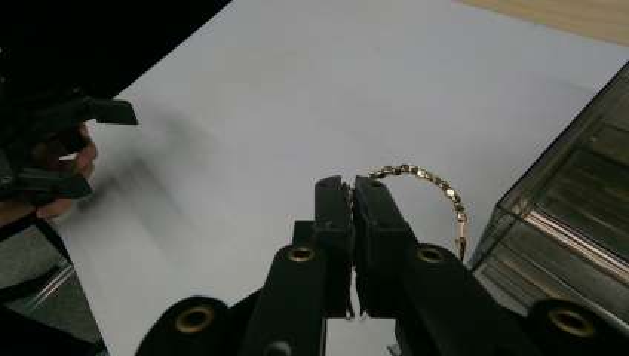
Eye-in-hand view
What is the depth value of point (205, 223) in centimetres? I'd estimate 32.3 cm.
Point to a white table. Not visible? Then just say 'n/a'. (297, 89)
